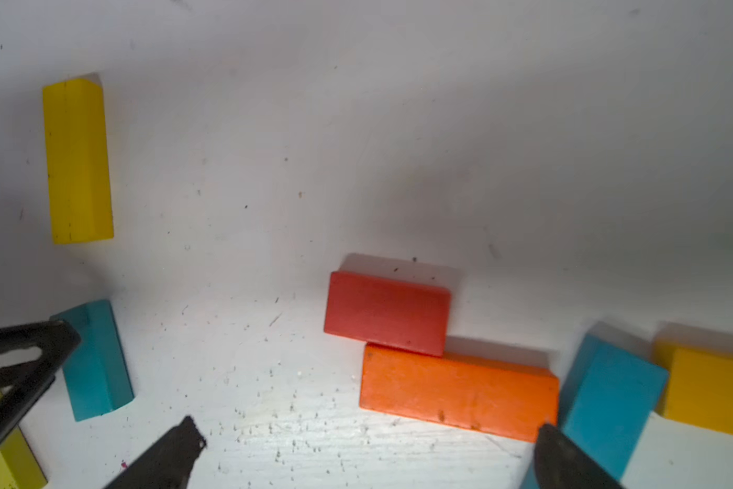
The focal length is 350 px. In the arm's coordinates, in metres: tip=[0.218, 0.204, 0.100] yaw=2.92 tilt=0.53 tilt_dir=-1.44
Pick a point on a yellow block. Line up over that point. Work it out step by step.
Yellow block: at (71, 99)
Spot straight below the gripper: (388, 360)
Error right in the image ≈ -0.185 m
Error up in the image ≈ 0.131 m
Image right, in the arm's axes = (cos(yaw), sin(yaw)) = (cos(2.92), sin(2.92)) = (-0.976, 0.220)
Image up, in the arm's axes = (-sin(yaw), cos(yaw)) = (-0.220, -0.976)
Move = error right × image right + error up × image up = -0.185 × (-0.976, 0.220) + 0.131 × (-0.220, -0.976) = (0.152, -0.169) m
Target = tip + move = (0.218, 0.204) + (0.152, -0.169) = (0.370, 0.035) m
Length of the move = √(0.152² + (-0.169)²) = 0.227 m
Lined up before the move (within 0.02 m)? 0.227 ≥ 0.02, so no
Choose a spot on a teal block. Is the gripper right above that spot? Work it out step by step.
Teal block: at (99, 388)
Spot straight below the gripper: (388, 360)
Error right in the image ≈ -0.165 m
Error up in the image ≈ -0.024 m
Image right, in the arm's axes = (cos(yaw), sin(yaw)) = (cos(2.92), sin(2.92)) = (-0.976, 0.220)
Image up, in the arm's axes = (-sin(yaw), cos(yaw)) = (-0.220, -0.976)
Move = error right × image right + error up × image up = -0.165 × (-0.976, 0.220) + (-0.024) × (-0.220, -0.976) = (0.166, -0.013) m
Target = tip + move = (0.218, 0.204) + (0.166, -0.013) = (0.384, 0.191) m
Length of the move = √(0.166² + (-0.013)²) = 0.167 m
Lined up (within 0.02 m)? 0.167 ≥ 0.02, so no
